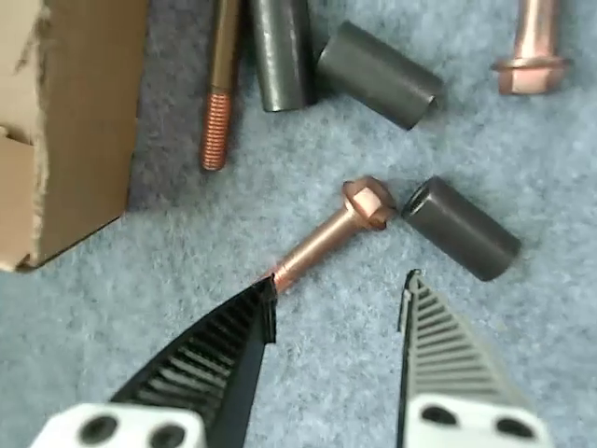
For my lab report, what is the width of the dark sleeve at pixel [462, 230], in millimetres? Somewhere near 17 millimetres.
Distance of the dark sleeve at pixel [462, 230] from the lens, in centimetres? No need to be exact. Close to 13 centimetres.
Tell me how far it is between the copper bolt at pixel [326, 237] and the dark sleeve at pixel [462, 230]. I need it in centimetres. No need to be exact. Around 4 centimetres.
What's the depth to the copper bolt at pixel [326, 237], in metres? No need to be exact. Approximately 0.15 metres.
